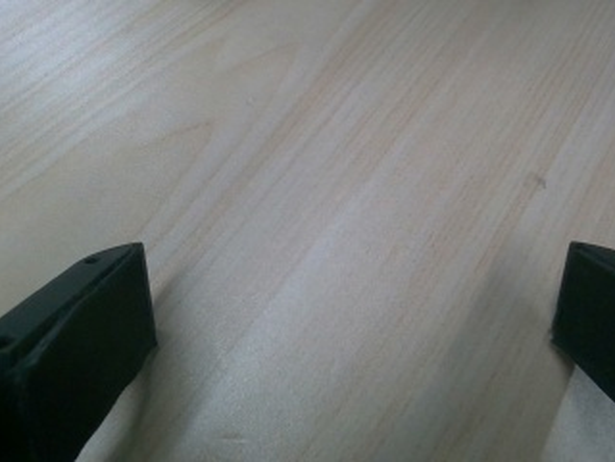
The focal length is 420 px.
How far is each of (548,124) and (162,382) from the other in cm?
12.8

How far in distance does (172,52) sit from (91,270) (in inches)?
3.70

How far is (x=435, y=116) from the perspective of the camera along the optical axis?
0.412 feet

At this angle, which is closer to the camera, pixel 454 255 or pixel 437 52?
pixel 454 255

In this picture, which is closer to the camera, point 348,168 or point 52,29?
point 348,168

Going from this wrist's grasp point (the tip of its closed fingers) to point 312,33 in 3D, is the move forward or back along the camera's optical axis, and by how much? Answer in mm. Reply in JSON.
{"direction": "forward", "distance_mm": 29}

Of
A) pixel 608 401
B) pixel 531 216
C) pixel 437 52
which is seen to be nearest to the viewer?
pixel 608 401

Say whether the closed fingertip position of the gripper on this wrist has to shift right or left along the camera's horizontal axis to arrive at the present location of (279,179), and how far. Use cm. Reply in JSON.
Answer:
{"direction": "left", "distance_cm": 1.8}

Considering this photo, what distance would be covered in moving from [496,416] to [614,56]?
0.13m

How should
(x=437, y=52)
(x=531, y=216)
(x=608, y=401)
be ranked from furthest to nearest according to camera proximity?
1. (x=437, y=52)
2. (x=531, y=216)
3. (x=608, y=401)

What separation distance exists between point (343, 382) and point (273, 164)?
6.1 cm

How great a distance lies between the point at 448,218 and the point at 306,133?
47 millimetres

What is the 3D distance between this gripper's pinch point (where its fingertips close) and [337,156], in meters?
0.03

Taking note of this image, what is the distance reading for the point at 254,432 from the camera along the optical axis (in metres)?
0.09

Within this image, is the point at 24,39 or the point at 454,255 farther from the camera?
the point at 24,39

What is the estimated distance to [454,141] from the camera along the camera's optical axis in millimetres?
121

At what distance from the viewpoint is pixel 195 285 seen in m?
0.10

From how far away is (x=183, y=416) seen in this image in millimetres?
89

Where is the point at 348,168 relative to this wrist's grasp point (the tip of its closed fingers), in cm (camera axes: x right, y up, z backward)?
(0.1, 2.5, -0.4)

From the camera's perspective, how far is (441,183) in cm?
11.5

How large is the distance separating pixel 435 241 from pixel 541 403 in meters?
0.04

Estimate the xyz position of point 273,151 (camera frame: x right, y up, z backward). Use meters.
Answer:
(-0.010, 0.023, -0.120)

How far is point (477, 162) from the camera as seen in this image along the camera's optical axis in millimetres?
118

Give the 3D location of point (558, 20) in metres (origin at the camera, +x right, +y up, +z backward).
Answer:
(0.089, 0.075, -0.146)

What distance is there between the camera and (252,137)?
12.2cm

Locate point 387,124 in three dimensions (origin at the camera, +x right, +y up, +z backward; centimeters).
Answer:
(2.4, 3.2, -12.4)

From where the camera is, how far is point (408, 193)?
113mm
